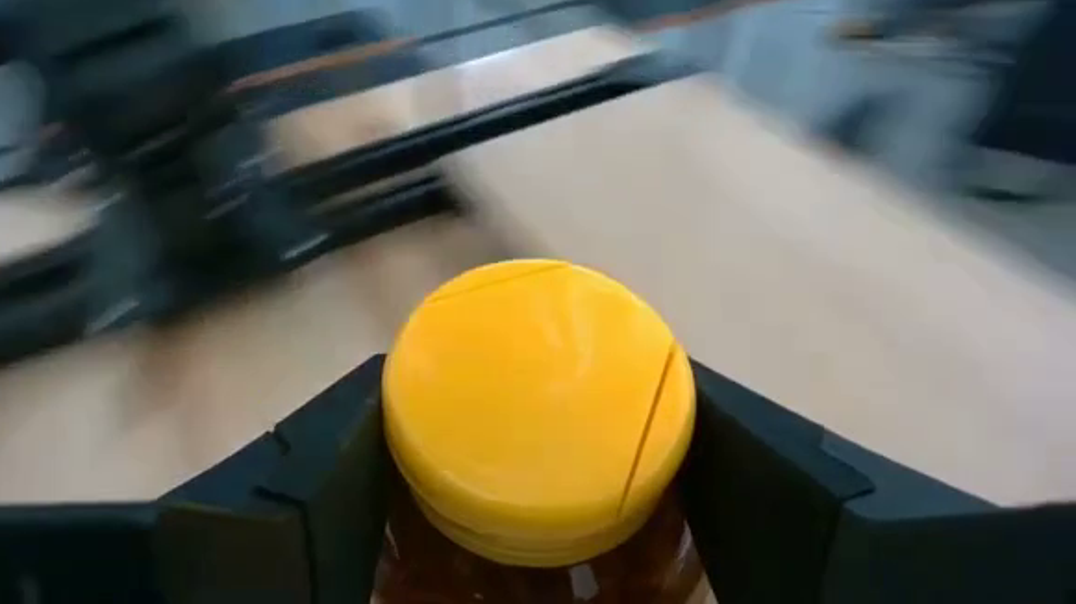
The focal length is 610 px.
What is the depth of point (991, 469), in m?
0.216
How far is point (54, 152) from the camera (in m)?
0.279
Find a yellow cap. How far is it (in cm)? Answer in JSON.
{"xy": [539, 375], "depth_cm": 8.4}
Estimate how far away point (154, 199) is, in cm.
31.8
